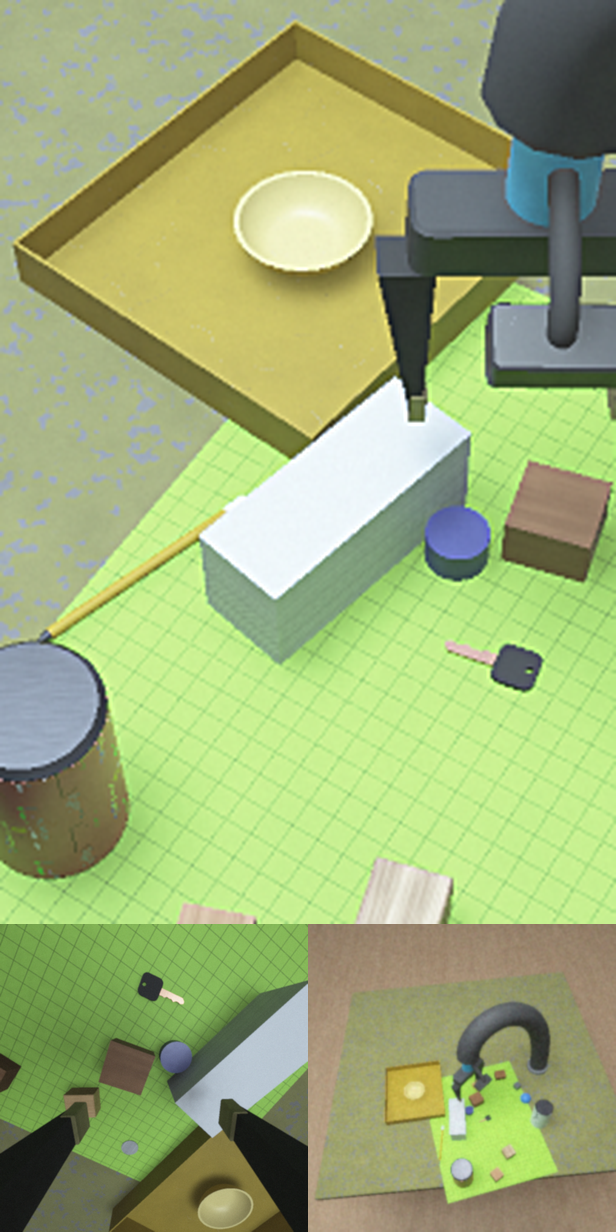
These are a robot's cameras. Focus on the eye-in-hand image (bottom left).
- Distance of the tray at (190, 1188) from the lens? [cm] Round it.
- 27 cm
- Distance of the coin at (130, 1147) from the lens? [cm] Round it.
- 25 cm
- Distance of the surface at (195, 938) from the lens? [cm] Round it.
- 17 cm
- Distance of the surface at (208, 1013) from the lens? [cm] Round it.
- 20 cm
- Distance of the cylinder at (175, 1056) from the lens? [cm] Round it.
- 19 cm
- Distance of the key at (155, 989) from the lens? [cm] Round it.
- 18 cm
